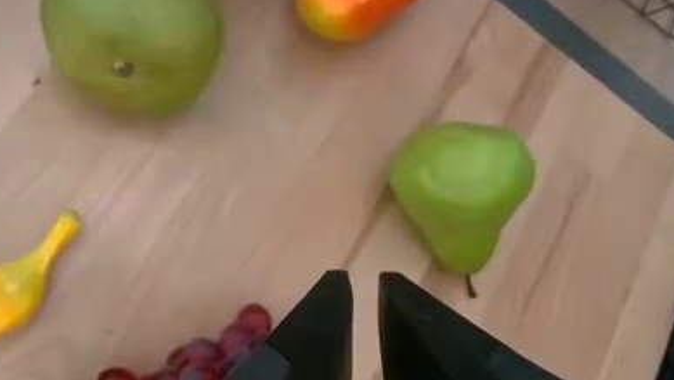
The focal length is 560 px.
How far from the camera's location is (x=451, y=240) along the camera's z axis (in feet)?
0.991

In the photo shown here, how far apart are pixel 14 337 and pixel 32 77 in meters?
0.129

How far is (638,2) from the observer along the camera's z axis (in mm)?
437

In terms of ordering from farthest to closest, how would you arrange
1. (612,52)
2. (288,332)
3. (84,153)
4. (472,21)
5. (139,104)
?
(612,52), (472,21), (84,153), (139,104), (288,332)

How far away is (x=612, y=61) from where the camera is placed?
41.8cm

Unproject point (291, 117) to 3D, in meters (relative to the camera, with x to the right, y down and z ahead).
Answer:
(-0.026, -0.042, 0.323)

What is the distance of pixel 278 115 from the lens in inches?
12.62

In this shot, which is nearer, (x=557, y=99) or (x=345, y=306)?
(x=345, y=306)

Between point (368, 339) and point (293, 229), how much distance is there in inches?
2.96

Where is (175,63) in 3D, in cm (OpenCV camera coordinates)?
(-7.1, -5.6, 24.6)

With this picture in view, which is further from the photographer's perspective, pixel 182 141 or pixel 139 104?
pixel 182 141

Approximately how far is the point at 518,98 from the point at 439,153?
12.7 centimetres

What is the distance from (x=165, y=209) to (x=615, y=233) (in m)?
0.301

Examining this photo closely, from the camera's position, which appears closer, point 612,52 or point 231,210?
point 231,210

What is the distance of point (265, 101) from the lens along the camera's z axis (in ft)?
1.048

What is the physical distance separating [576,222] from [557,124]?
0.224 ft

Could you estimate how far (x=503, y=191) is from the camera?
286 millimetres

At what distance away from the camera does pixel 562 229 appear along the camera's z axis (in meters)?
0.378

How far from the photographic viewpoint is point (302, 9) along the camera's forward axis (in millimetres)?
298

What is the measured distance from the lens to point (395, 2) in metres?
0.307

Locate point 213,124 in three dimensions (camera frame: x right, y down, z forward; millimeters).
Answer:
(-68, -36, 307)

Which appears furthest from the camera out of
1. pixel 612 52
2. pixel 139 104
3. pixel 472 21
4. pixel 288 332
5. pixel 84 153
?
pixel 612 52

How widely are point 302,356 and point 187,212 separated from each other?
237 millimetres
